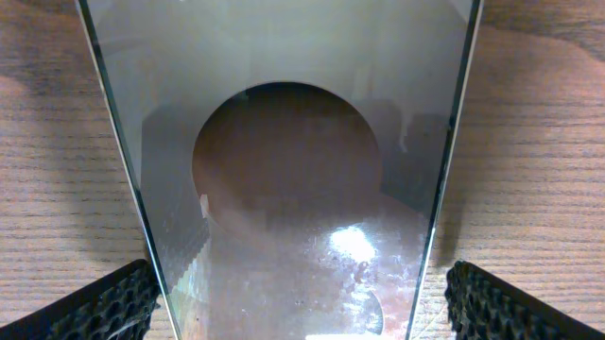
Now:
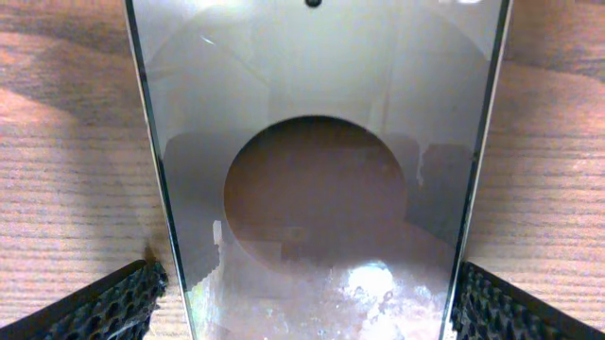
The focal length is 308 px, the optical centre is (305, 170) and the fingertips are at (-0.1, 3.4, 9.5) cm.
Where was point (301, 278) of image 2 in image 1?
[277, 250]
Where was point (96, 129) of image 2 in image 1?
[50, 99]
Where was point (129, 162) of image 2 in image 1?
[90, 135]
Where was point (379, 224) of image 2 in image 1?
[356, 194]
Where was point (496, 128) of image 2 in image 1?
[473, 96]
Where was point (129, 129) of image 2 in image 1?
[86, 98]
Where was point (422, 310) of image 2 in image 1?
[396, 278]
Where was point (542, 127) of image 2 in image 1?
[519, 94]
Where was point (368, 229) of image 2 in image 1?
[345, 199]
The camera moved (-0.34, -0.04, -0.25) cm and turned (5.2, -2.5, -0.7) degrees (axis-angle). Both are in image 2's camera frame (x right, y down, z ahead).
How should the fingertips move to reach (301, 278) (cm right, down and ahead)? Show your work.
Same point in image 1: (277, 250)
Lens distortion: small
Corrected for the turn = (277, 250) rotated by (-5.2, 2.5, 0.7) degrees = (289, 280)
Shift in x = 289 - 301 = -12 px
Pixels from centre = 289 - 305 = -16 px
Depth = (focal length * move right - pixels from centre * move ahead) / shift = (308 * (-0.34) - (-16) * (-0.25)) / (-12) = (-104.72 - 4) / (-12) = -108.72 / (-12) = 9.1 cm
Right of the camera = (x - centre x) * depth / focal length = (301 - 305) * 9.1 / 308 = -0.1 cm
Down from the camera = (y - centre y) * depth / focal length = (278 - 170) * 9.1 / 308 = 3.2 cm
From the fingertips = (right, down, depth) - fingertips = (-0.1, 3.2, 9.1) - (-0.1, 3.4, 9.5) = (0.0, -0.2, -0.4) cm
Would closing now pinch that exact spot? yes
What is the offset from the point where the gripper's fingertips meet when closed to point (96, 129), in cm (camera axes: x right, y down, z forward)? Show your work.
Same point in image 1: (50, 99)
Lens distortion: small
Corrected for the turn = (50, 99) rotated by (-5.2, 2.5, 0.7) degrees = (76, 127)
Shift in x = 76 - 96 = -20 px
Pixels from centre = 76 - 305 = -229 px
Depth = (focal length * move right - pixels from centre * move ahead) / shift = (308 * (-0.34) - (-229) * (-0.25)) / (-20) = (-104.72 - 57.25) / (-20) = -161.97 / (-20) = 8.1 cm
Right of the camera = (x - centre x) * depth / focal length = (96 - 305) * 8.1 / 308 = -5.5 cm
Down from the camera = (y - centre y) * depth / focal length = (129 - 170) * 8.1 / 308 = -1.1 cm
From the fingertips = (right, down, depth) - fingertips = (-5.5, -1.1, 8.1) - (-0.1, 3.4, 9.5) = (-5.4, -4.5, -1.4) cm
Would closing now pinch that exact spot? no
